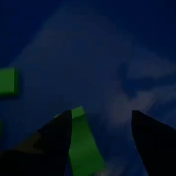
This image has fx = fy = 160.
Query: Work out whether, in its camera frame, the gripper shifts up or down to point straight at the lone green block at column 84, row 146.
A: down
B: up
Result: A
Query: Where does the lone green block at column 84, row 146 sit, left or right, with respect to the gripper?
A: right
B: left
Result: B
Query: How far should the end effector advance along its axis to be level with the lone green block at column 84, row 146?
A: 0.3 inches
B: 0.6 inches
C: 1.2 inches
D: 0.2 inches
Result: C
